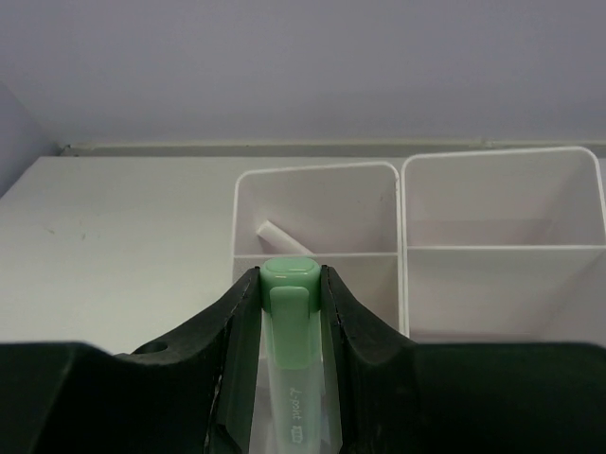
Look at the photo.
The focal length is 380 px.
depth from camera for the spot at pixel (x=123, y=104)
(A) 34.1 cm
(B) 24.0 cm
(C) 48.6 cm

(C) 48.6 cm

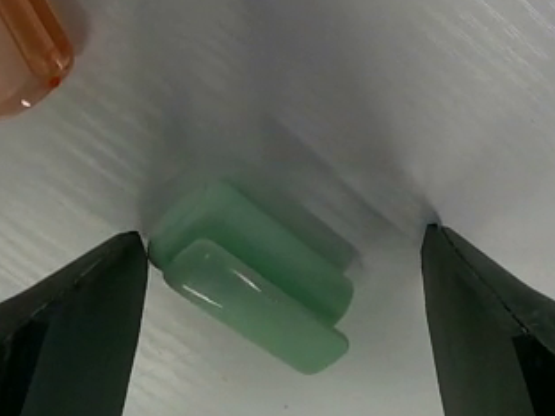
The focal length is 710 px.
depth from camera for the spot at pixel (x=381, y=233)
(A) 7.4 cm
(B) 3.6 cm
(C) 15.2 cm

(C) 15.2 cm

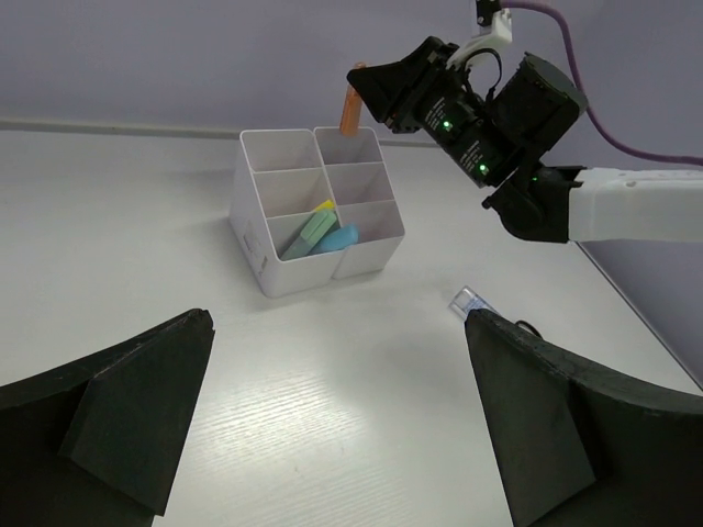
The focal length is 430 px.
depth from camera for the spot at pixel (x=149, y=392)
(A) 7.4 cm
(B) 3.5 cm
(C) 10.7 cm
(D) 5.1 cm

(C) 10.7 cm

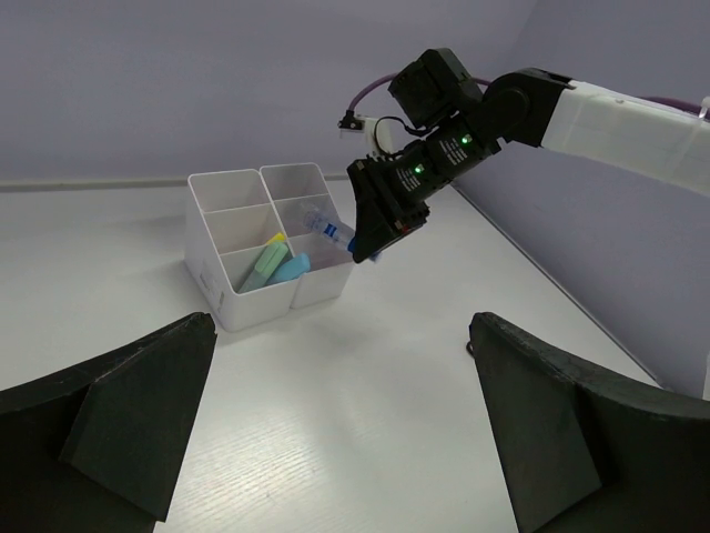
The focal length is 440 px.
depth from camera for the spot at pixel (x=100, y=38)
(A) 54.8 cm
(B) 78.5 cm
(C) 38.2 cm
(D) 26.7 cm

(A) 54.8 cm

